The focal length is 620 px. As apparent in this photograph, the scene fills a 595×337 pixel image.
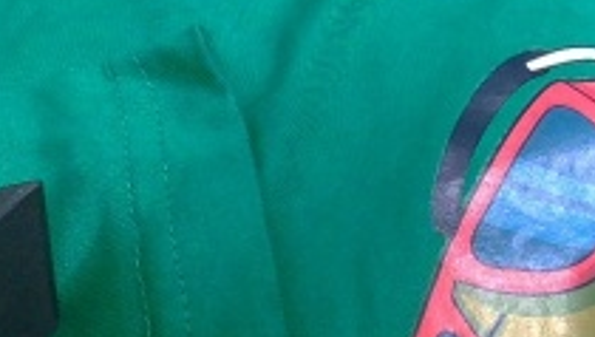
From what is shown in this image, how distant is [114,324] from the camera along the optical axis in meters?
0.096

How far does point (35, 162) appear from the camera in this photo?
9.7cm

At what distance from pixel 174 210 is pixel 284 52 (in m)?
0.038

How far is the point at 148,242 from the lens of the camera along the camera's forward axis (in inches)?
3.97

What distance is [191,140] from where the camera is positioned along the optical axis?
109mm

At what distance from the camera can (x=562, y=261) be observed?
9.9 cm

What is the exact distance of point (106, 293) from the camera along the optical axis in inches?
3.83

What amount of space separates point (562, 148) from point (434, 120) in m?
0.023

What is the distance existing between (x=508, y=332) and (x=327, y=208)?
0.113 feet

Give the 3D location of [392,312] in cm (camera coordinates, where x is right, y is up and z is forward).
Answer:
(1.5, -2.2, 9.6)

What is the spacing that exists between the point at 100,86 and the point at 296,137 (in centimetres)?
3.8

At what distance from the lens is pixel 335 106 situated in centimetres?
11.3

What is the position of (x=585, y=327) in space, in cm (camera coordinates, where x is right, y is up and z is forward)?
(4.4, -2.4, 9.4)

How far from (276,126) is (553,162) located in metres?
0.049

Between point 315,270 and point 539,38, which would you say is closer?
point 315,270

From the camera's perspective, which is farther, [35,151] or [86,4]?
[86,4]

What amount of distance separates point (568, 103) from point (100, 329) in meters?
0.090

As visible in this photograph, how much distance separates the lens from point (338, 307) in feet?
0.317

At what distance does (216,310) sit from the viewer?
96 millimetres

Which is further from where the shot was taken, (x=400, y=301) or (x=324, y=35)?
(x=324, y=35)

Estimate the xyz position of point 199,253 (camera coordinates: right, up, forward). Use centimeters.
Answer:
(-1.6, -1.4, 10.0)
